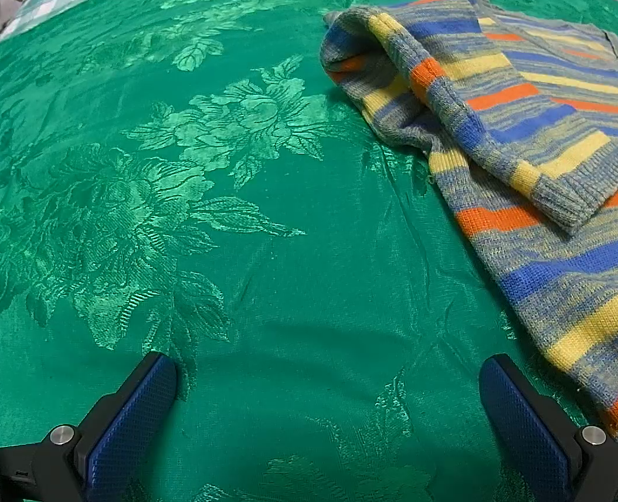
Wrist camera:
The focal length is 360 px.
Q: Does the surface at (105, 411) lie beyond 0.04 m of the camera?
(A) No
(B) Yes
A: B
